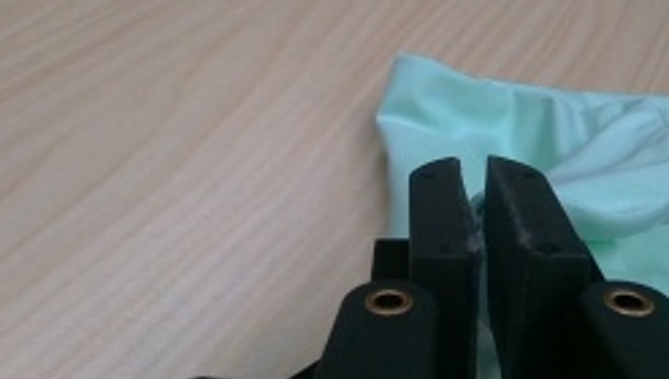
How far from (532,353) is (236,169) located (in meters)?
0.14

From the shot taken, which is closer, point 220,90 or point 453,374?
point 453,374

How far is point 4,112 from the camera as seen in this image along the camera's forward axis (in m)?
0.20

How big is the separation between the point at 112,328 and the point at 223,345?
2.9 cm

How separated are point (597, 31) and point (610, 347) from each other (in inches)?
9.52

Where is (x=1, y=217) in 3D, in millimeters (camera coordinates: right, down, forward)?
(-93, 8, 181)

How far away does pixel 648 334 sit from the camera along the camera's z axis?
6.2 centimetres

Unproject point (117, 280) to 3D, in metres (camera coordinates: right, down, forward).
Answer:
(-0.058, 0.025, 0.172)

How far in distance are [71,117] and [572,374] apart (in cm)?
18.2

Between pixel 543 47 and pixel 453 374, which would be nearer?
pixel 453 374

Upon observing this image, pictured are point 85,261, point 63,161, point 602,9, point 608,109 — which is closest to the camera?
point 85,261

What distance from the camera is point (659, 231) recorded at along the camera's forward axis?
188mm

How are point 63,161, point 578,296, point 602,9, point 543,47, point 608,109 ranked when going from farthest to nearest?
point 602,9
point 543,47
point 608,109
point 63,161
point 578,296

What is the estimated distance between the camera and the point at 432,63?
203mm

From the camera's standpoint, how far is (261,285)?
0.17 m

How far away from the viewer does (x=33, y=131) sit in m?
0.20

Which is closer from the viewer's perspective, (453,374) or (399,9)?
(453,374)

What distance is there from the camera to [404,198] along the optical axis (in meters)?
0.19

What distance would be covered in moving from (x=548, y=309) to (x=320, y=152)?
136 millimetres

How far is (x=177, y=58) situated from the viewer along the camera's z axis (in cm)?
22.7

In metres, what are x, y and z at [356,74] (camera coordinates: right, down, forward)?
(0.009, -0.045, 0.230)

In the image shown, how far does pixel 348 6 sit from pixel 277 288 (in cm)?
13.8

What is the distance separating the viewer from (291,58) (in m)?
0.23
